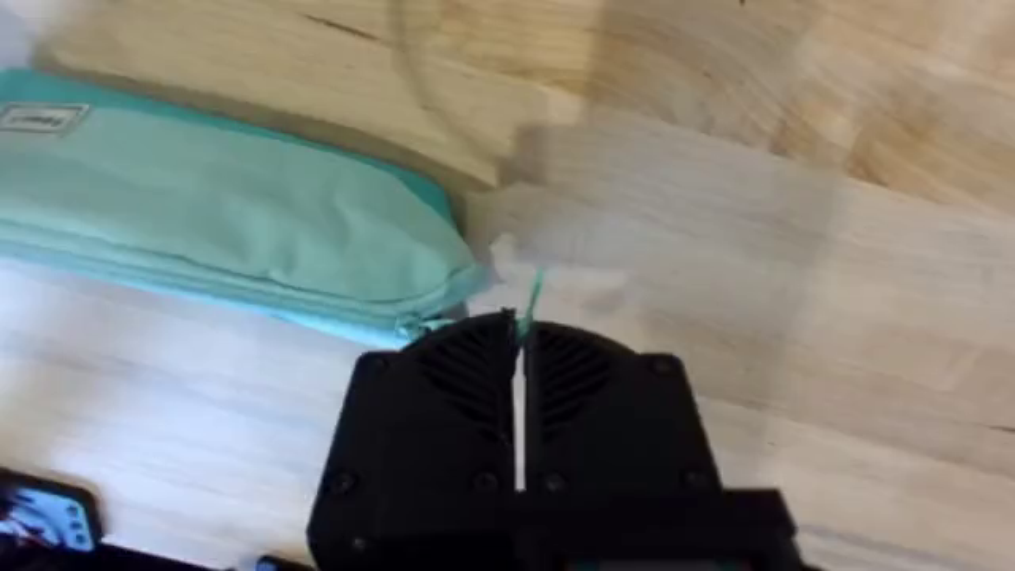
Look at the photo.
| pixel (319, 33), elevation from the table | 0 cm |
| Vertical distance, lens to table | 25 cm |
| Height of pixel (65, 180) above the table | 7 cm |
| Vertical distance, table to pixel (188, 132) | 4 cm |
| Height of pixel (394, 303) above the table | 8 cm |
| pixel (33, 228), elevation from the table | 9 cm |
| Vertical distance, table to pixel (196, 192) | 7 cm |
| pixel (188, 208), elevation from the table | 7 cm |
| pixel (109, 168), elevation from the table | 6 cm |
